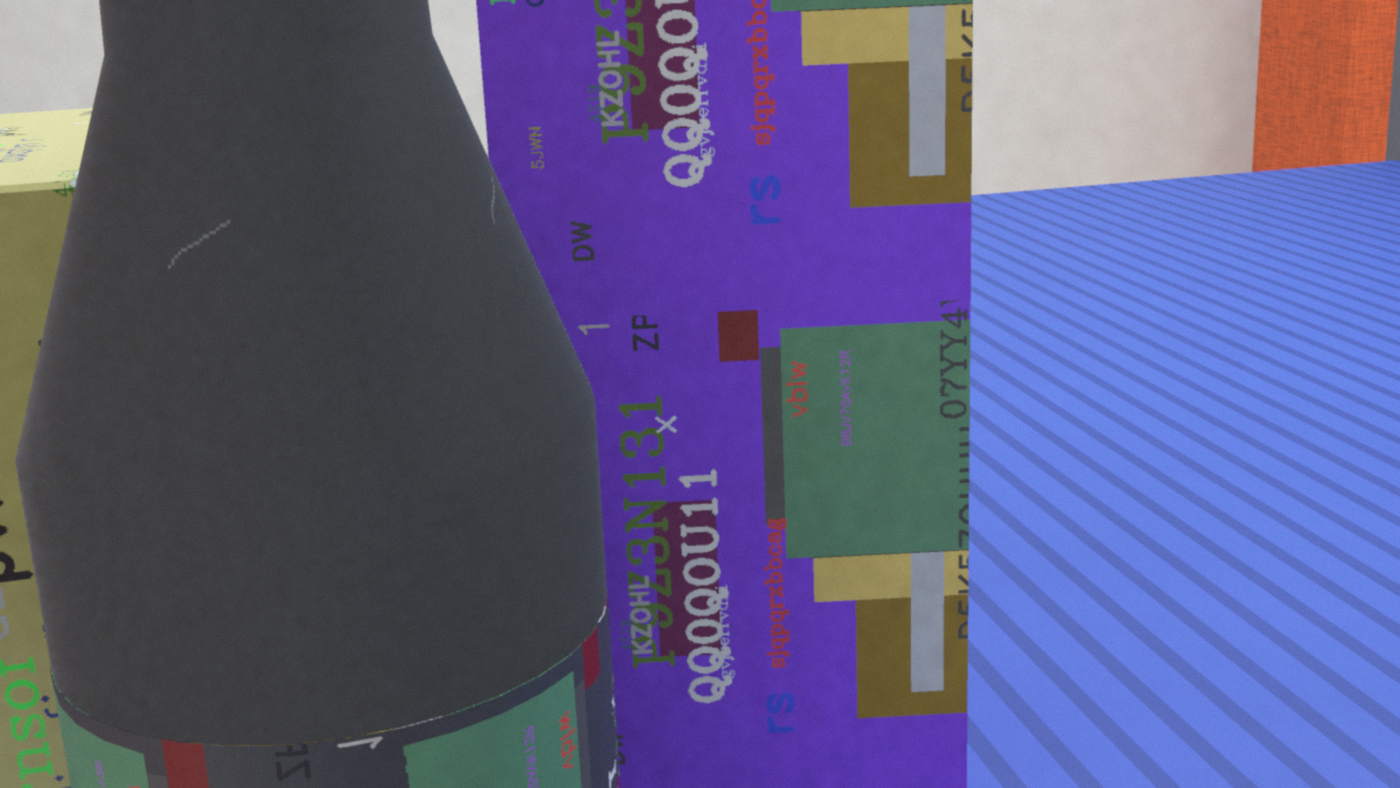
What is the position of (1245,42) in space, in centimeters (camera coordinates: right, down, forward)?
(95.5, -61.5, 277.6)

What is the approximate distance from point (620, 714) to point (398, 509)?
9.1cm

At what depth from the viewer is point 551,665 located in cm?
16.1

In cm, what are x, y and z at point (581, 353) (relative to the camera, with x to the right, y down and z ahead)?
(-1.6, -0.5, 21.2)

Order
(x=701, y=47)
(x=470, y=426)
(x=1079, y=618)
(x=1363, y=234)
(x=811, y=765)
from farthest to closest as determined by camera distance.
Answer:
(x=1363, y=234) → (x=1079, y=618) → (x=811, y=765) → (x=701, y=47) → (x=470, y=426)

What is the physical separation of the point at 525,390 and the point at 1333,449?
1.533 feet

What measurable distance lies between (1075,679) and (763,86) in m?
0.242

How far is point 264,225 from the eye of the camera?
14.3 cm

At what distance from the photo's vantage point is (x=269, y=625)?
145 mm

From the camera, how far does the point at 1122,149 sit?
279.5 centimetres

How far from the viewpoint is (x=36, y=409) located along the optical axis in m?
0.154

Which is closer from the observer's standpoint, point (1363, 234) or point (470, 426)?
point (470, 426)

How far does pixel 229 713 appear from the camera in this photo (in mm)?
148

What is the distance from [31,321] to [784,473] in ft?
0.323

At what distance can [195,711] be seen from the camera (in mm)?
148

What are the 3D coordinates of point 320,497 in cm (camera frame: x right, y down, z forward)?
(-3.4, 0.9, 14.3)

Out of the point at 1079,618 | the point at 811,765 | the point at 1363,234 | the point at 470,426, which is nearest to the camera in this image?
the point at 470,426

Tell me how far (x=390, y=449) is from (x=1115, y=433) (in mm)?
474

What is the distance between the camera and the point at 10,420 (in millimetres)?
196

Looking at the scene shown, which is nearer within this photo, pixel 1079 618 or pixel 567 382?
pixel 567 382

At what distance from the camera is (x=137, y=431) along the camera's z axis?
0.472ft
